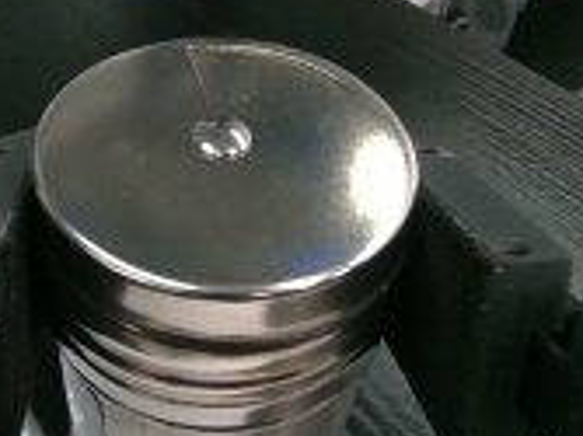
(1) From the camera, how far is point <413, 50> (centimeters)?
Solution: 27.6 centimeters.
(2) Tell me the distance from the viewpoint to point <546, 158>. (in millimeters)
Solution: 241 millimeters.
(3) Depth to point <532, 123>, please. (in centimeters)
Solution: 25.3 centimeters.
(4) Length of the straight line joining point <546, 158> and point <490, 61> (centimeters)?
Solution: 5.1 centimeters.
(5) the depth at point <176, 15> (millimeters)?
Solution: 276 millimeters.
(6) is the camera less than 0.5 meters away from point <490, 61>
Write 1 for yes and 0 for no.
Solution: 1
